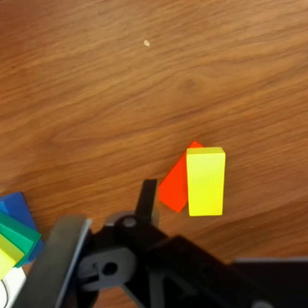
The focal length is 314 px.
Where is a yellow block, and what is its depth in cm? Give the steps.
Location: (206, 184)
Edges: (187, 181), (224, 181)
Apparent size = 224 - 187 = 37 px
Actual size: about 2.9 cm
Depth = focal length * actual size / apparent size = 314 * 2.9 / 37 = 24.6 cm
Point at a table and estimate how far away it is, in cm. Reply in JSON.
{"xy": [289, 114], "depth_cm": 28.1}
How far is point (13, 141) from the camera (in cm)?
29.2
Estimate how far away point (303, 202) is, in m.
0.296
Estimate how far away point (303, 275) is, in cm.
8.9
